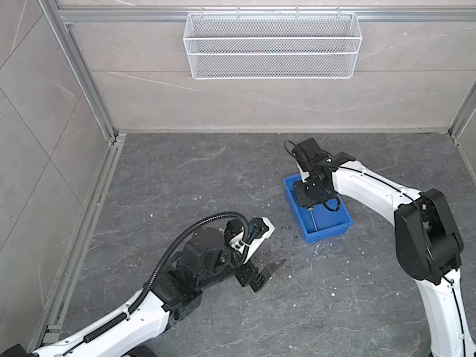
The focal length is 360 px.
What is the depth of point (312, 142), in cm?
83.7
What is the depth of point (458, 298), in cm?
61.1
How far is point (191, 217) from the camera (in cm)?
102.4
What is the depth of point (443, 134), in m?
1.261
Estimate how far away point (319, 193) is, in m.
0.850
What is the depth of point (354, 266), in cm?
93.0
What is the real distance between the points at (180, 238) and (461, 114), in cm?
105.2
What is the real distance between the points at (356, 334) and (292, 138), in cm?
63.2
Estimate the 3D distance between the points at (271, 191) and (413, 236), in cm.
56.4
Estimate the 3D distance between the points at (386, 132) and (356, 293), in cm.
59.2
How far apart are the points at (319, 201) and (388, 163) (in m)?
0.361
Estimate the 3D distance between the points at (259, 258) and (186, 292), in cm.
36.0
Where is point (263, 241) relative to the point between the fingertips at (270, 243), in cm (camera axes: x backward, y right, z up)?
10.3, -1.5, 2.6
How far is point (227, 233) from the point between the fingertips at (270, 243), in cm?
11.3
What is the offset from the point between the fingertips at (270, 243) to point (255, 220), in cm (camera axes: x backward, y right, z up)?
11.9, -3.1, 6.8
